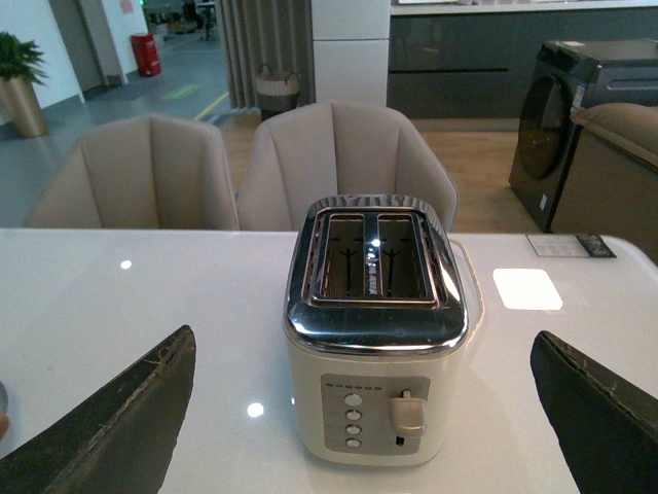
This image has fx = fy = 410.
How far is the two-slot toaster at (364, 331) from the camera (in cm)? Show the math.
True size ≈ 14.0 cm
Edge pixels: (286, 331), (468, 331)
Size in the image = 468 - 286 = 182 px
Distance = focal length × true size / size in the image = 410 × 14.0 / 182 = 31.5 cm
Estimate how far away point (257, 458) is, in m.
0.418
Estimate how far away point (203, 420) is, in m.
0.457
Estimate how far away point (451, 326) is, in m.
0.310
